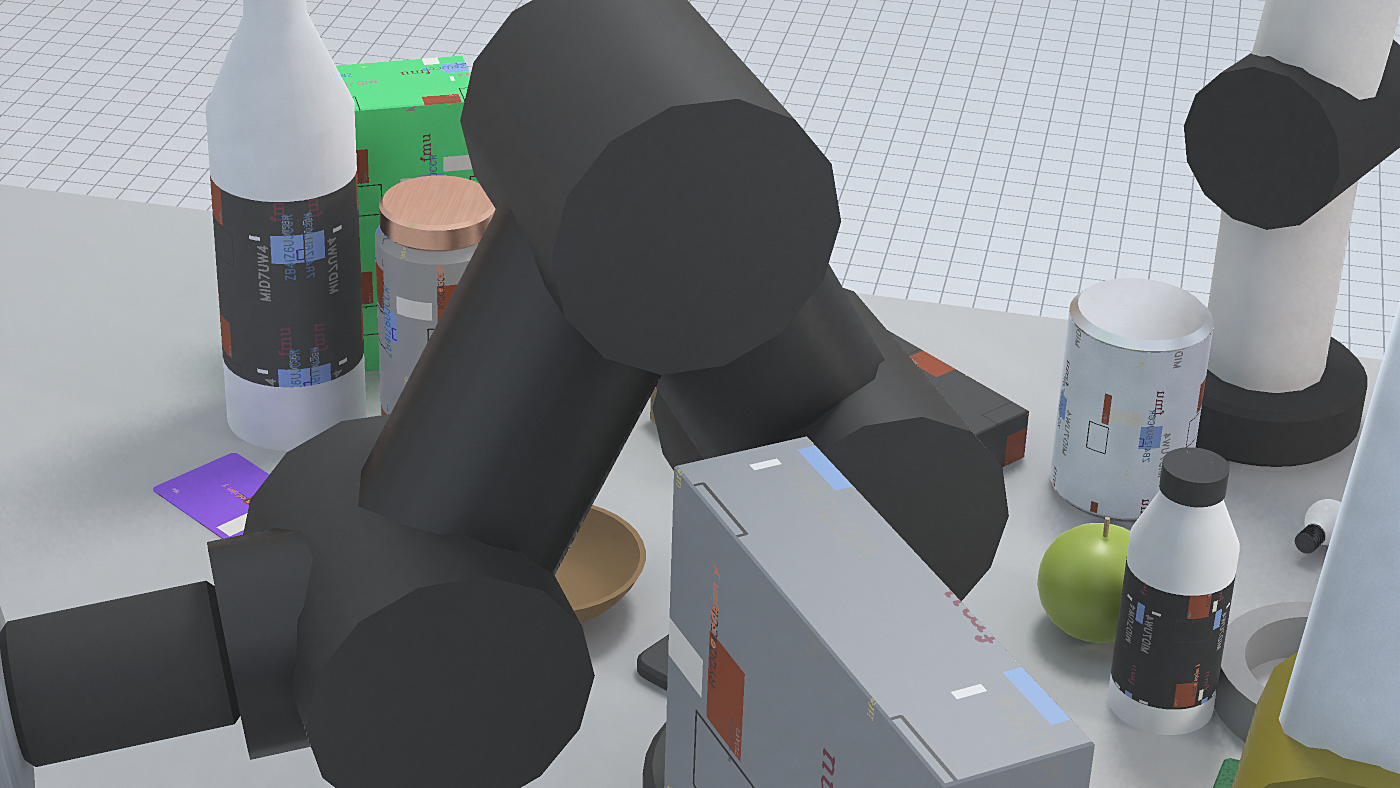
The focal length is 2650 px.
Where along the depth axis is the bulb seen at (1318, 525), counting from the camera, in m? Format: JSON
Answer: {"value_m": 1.37}
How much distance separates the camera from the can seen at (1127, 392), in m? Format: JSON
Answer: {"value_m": 1.35}
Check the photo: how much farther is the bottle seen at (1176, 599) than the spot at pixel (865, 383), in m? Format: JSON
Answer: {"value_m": 0.18}
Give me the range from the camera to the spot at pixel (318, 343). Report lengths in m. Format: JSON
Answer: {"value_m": 1.40}
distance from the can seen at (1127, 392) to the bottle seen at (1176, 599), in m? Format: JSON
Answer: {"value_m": 0.18}
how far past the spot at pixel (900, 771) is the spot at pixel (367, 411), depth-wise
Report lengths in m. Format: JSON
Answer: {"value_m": 0.70}
